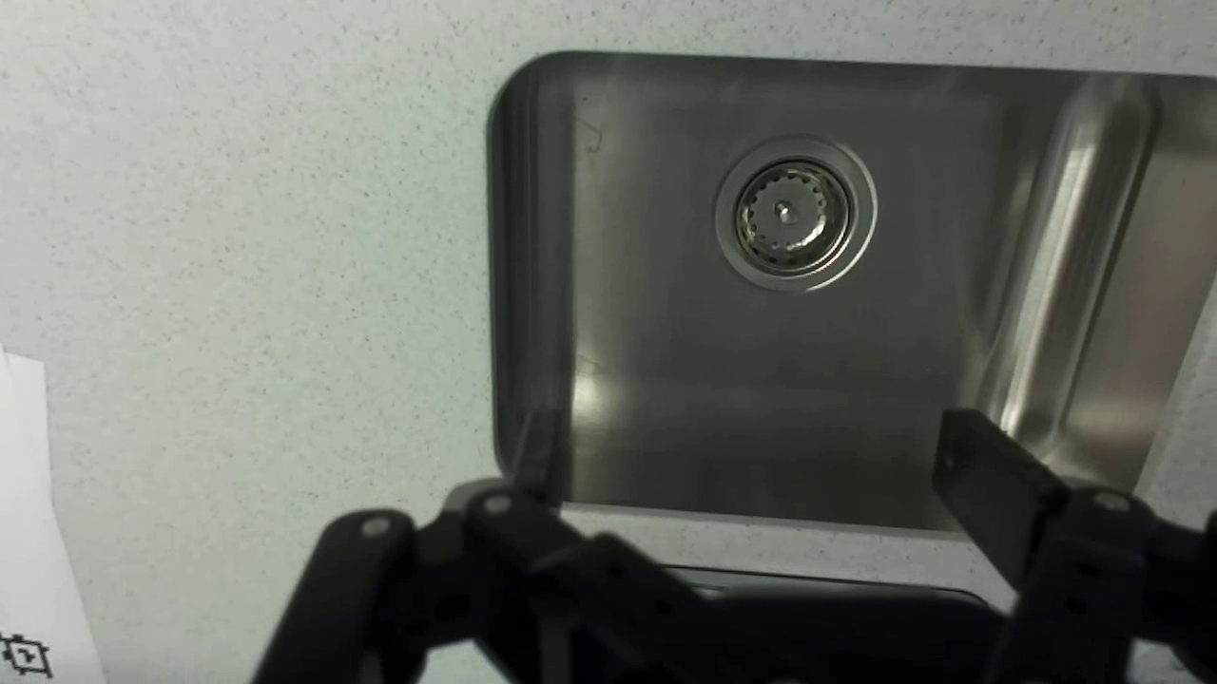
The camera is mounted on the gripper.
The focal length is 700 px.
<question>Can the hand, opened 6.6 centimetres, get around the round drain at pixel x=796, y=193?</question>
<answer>no</answer>
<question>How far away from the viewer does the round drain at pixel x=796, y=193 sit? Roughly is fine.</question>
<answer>about 52 centimetres</answer>
